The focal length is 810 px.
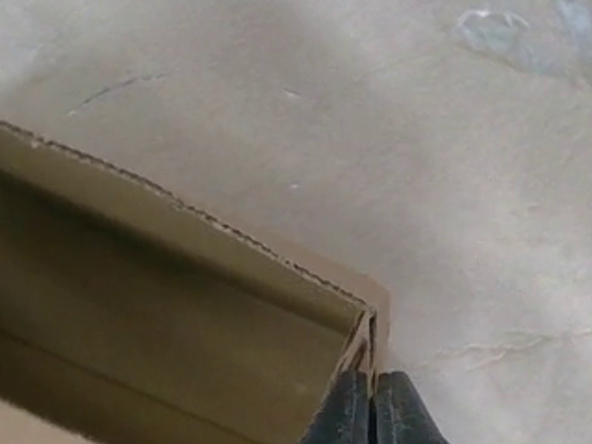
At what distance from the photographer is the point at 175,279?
0.262 meters

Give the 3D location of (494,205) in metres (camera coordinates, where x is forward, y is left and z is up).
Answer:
(0.241, -0.060, 0.005)

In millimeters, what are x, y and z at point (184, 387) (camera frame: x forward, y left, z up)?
(267, 36, -55)

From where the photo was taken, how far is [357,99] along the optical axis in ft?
0.813

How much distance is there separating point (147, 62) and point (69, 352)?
0.319 ft

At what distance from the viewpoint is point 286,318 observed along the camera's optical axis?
0.844ft

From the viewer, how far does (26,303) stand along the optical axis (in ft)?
0.895

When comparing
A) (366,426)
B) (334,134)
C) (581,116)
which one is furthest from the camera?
(334,134)

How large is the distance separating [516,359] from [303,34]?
119 millimetres

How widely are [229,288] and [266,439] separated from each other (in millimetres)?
52

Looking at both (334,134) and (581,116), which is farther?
(334,134)

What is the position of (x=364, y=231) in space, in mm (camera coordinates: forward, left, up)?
(253, -22, -3)

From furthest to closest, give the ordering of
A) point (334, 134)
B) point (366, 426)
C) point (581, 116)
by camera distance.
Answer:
point (334, 134) > point (581, 116) > point (366, 426)

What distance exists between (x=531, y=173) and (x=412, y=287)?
50 millimetres

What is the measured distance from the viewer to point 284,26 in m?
0.251

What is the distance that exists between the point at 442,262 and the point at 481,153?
1.40 inches

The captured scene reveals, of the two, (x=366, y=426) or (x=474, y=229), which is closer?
(x=366, y=426)

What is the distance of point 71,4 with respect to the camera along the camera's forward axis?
0.880ft

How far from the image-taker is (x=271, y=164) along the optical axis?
258 mm

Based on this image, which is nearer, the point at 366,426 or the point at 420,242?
the point at 366,426

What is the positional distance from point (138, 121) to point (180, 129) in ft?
0.048

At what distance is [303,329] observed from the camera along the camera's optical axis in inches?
10.12

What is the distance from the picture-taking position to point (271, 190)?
259mm
